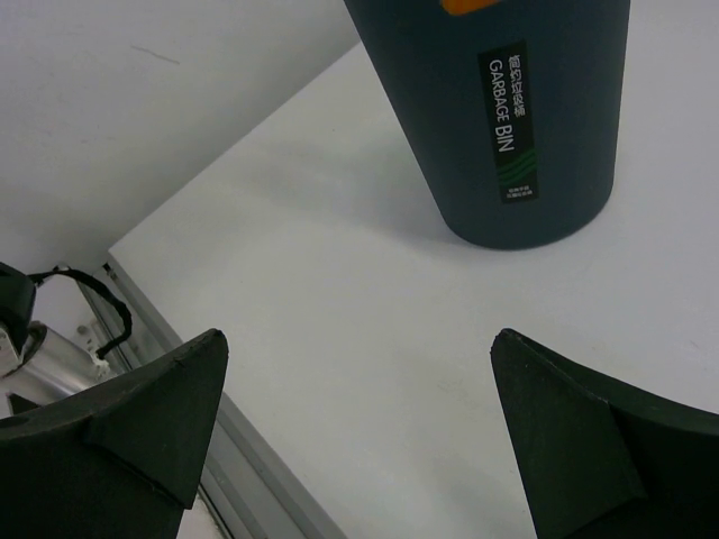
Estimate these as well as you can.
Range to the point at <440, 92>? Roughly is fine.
roughly 271 mm

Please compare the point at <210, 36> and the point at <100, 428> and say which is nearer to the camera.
the point at <100, 428>

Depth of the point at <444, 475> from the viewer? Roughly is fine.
roughly 280 mm

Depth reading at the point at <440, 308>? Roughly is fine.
roughly 364 mm

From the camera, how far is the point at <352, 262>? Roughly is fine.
roughly 438 mm

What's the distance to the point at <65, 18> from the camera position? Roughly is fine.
roughly 595 mm

